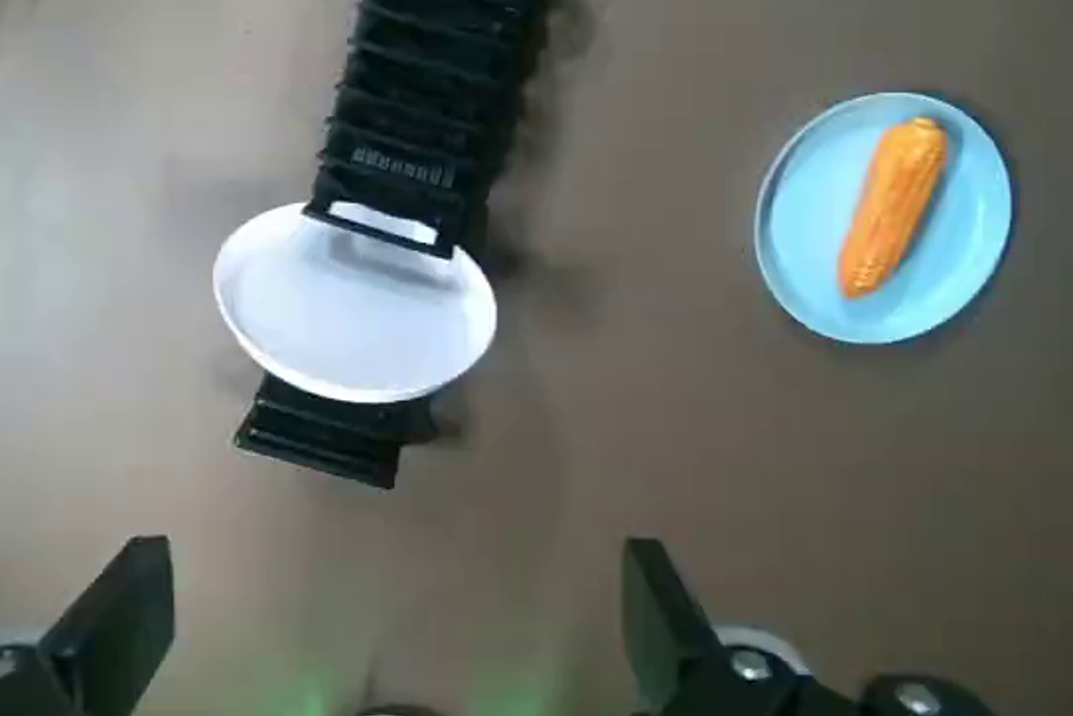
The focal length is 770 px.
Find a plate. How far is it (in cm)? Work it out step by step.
Position in the image: (811, 186)
Edges: (756, 217), (1010, 217)
Size in the image = 1010 − 756 = 254 px
Physical size ≈ 18.3 cm
Depth = focal length × physical size ÷ size in the image = 770 × 18.3 ÷ 254 = 55.5 cm
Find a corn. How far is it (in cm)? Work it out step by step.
Position in the image: (908, 160)
Edges: (852, 296), (926, 116)
Size in the image = √((926 − 852)² + (296 − 116)²) = 195 px
Physical size ≈ 13.5 cm
Depth = focal length × physical size ÷ size in the image = 770 × 13.5 ÷ 195 = 53.3 cm
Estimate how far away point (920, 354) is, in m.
0.593
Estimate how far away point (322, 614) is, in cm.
65.3
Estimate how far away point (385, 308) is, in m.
0.526
